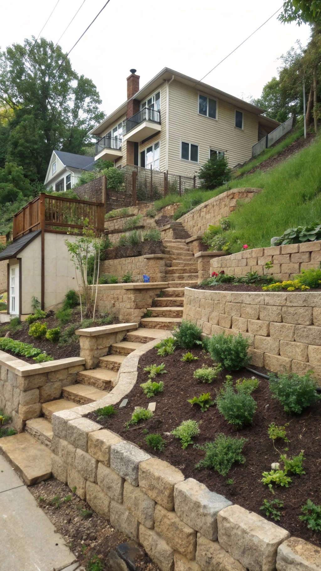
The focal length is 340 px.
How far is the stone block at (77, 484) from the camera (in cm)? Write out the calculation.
Edges: (69, 465), (84, 500)
Real size ≈ 36.4 cm
Size in pixels = √((84 − 69)² + (500 − 465)²) = 38 px
Depth = focal length × real size / size in pixels = 340 × 36.4 / 38 = 325.7 cm
